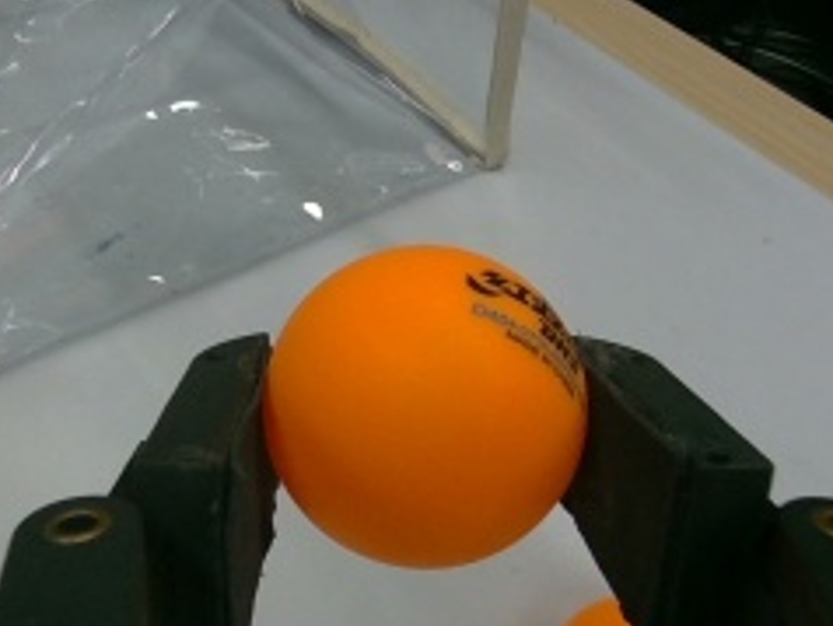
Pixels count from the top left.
Is the orange ball at 425,410 small enough across to fit a 5 cm opening? True or false? -> True.
Need depth of the orange ball at 425,410 from the camera. Give it in cm. Round it. -> 7 cm.
